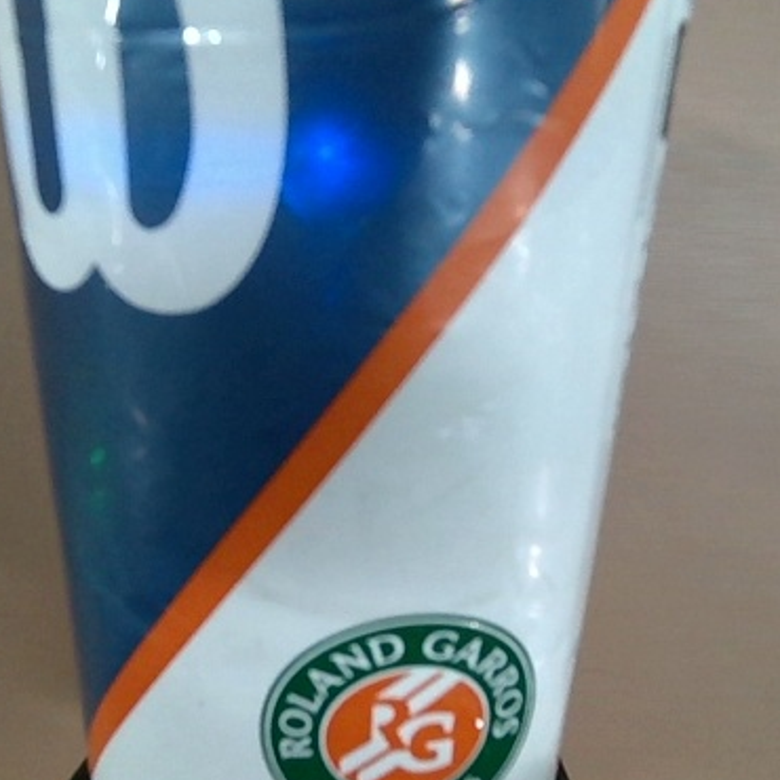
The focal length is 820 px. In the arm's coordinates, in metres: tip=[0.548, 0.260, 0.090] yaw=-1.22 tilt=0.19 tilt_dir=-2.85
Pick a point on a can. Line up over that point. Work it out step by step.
Can: at (359, 420)
Spot straight below the gripper: (347, 544)
Offset right in the image ≈ 0.009 m
Offset up in the image ≈ 0.084 m
Image right, in the arm's axes = (cos(yaw), sin(yaw)) = (cos(-1.22), sin(-1.22)) = (0.344, -0.939)
Image up, in the arm's axes = (-sin(yaw), cos(yaw)) = (0.939, 0.344)
Move = offset right × image right + offset up × image up = 0.009 × (0.344, -0.939) + 0.084 × (0.939, 0.344) = (0.082, 0.020) m
New position = tip + move = (0.548, 0.260) + (0.082, 0.020) = (0.630, 0.280) m
Distance to move = √(0.082² + 0.020²) = 0.084 m
Lined up already (within 0.02 m)? 0.084 ≥ 0.02, so no
